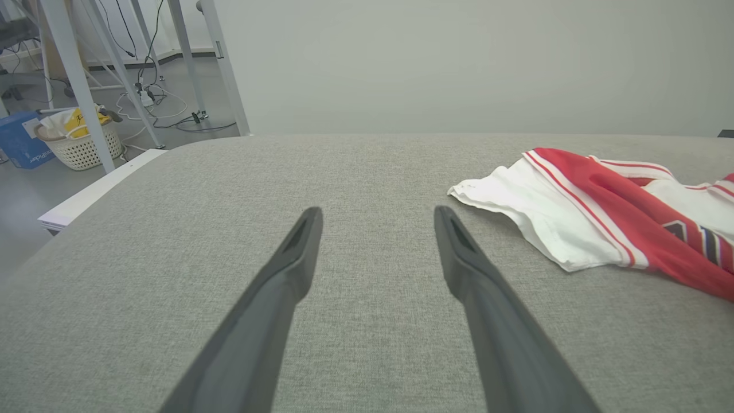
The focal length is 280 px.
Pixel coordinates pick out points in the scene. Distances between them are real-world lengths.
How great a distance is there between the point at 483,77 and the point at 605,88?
260mm

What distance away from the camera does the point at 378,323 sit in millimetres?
180

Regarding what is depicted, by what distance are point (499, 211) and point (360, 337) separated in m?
0.15

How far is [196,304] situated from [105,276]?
0.10m

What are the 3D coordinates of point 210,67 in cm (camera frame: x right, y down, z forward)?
(-135.0, -112.9, 238.7)

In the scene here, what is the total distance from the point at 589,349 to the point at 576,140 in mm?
329

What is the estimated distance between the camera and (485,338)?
65 millimetres

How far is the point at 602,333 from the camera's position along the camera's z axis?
0.555 ft

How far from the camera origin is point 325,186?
297 mm

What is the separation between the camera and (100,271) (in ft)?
0.73

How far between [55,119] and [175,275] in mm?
1491

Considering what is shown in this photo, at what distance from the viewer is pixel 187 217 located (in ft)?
0.89

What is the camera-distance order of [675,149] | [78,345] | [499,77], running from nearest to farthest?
[78,345]
[675,149]
[499,77]

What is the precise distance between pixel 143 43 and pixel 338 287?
8.771 feet

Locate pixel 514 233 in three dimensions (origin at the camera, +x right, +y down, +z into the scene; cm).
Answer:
(12.5, 3.0, 23.3)

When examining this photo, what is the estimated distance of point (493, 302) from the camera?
67 millimetres

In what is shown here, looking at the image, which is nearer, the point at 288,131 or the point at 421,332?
the point at 421,332

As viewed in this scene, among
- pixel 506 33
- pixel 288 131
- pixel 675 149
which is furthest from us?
pixel 288 131

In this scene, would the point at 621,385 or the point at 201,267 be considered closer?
the point at 621,385

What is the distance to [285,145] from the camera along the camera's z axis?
1.283 ft

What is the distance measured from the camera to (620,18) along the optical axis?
1.595 ft

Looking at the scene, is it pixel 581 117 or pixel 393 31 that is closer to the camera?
pixel 393 31

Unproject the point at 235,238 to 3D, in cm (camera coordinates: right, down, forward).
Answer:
(-11.3, 3.6, 24.3)
